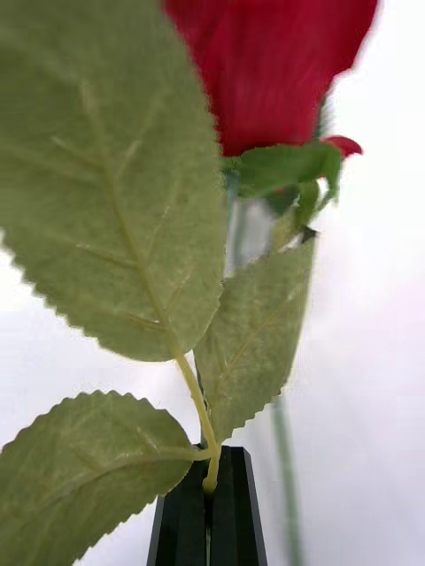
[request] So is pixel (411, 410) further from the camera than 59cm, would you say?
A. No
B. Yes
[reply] A.
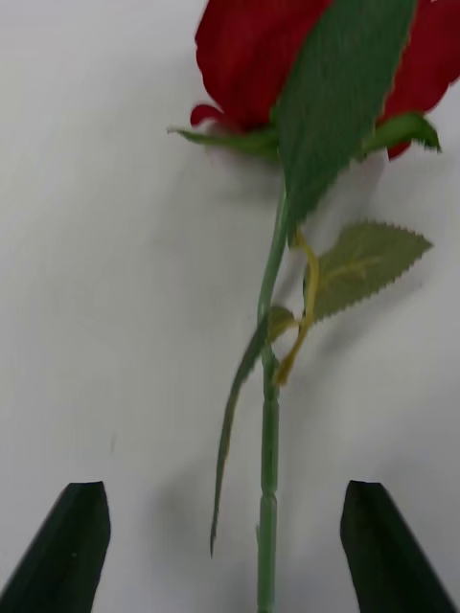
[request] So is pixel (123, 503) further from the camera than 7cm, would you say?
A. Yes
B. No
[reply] A.
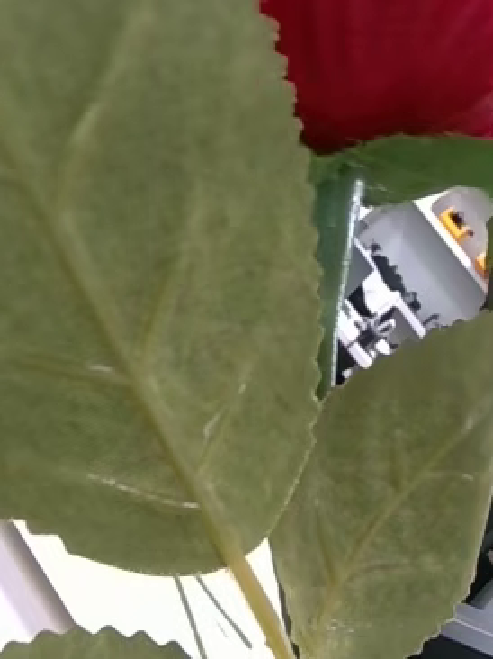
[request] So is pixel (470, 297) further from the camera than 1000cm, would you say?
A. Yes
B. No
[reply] B.
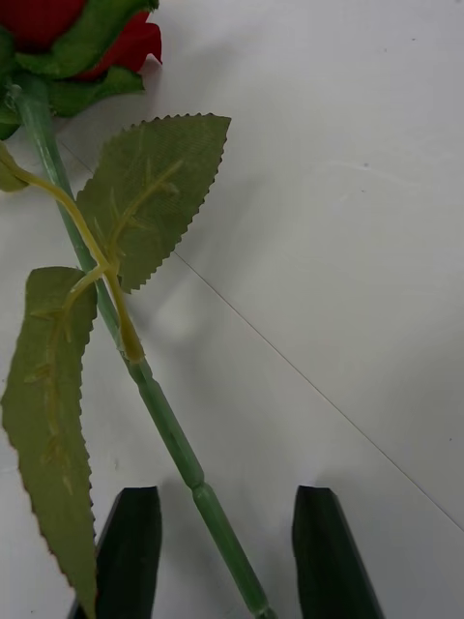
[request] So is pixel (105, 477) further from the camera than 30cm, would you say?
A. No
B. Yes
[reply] A.
